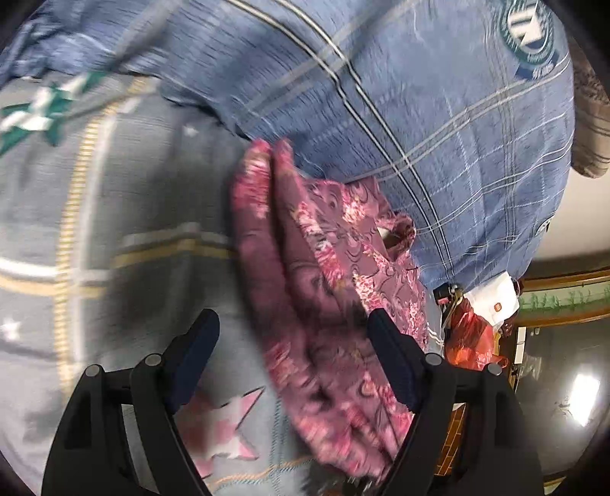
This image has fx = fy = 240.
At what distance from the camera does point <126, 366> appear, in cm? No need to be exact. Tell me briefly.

Point <126, 366> sits 10cm from the camera.

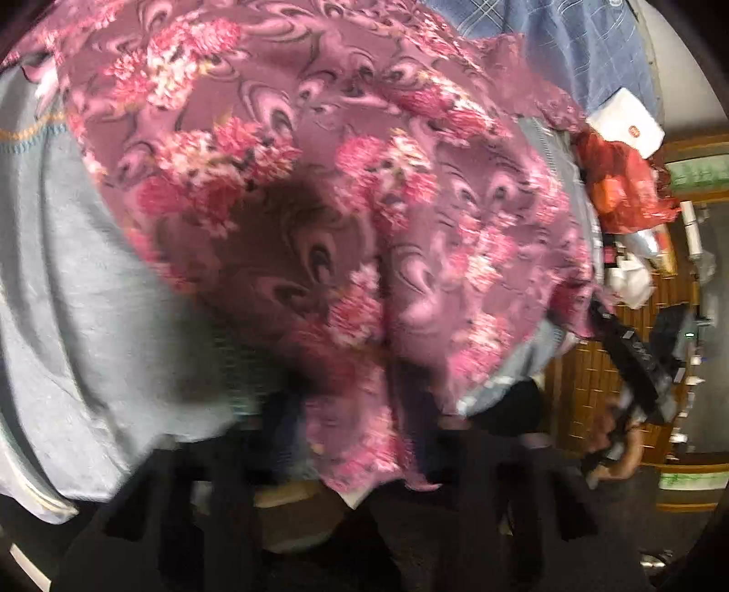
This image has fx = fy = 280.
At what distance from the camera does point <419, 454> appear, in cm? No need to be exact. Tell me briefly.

Point <419, 454> sits 7cm from the camera.

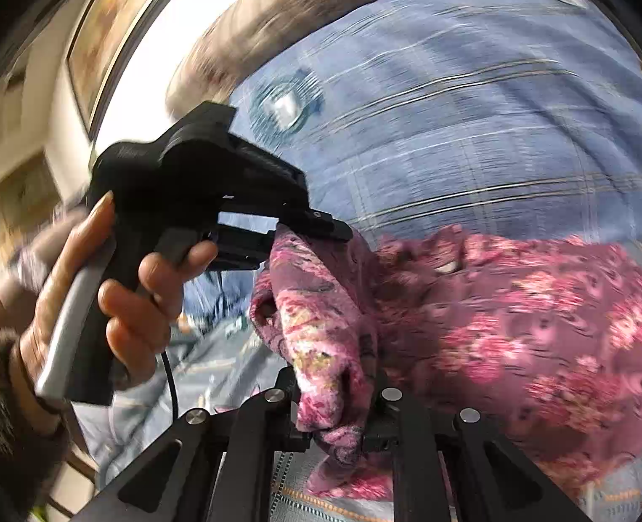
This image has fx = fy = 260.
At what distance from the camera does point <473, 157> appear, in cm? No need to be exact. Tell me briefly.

Point <473, 157> sits 28cm from the camera.

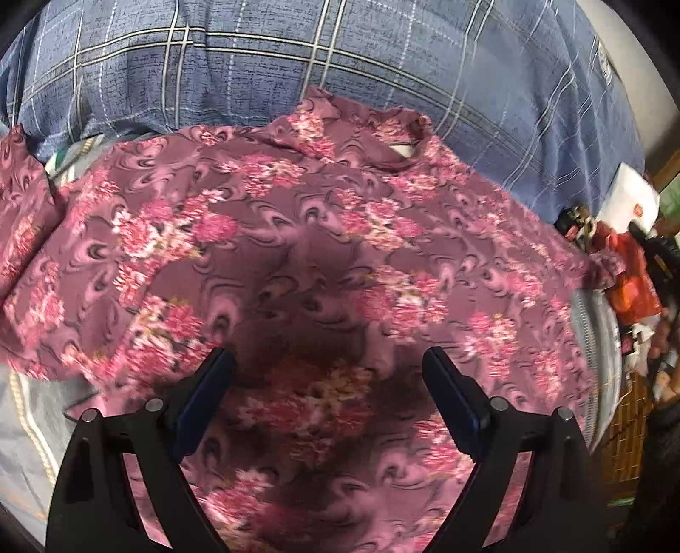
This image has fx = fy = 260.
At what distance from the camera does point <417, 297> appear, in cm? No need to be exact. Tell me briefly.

Point <417, 297> sits 17cm from the camera.

